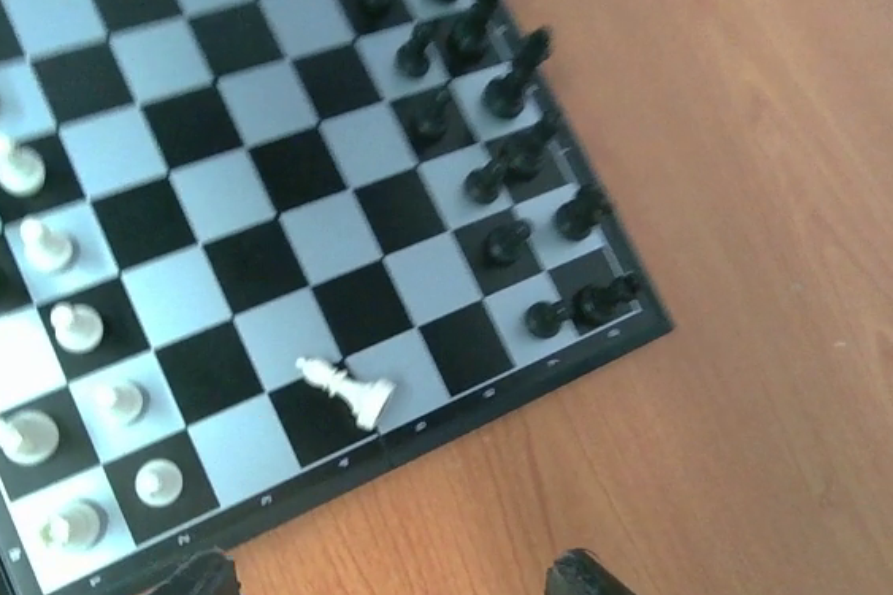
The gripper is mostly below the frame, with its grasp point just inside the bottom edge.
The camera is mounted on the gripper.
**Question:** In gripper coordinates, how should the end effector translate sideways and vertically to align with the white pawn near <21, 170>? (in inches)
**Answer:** left 5.4 in, then up 1.5 in

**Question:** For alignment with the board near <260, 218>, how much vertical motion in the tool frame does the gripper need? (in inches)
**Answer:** up 0.7 in

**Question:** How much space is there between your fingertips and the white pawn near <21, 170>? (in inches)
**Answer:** 8.4 in

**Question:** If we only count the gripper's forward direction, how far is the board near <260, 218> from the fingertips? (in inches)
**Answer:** 6.9 in

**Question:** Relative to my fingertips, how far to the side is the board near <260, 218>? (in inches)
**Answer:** left 2.1 in

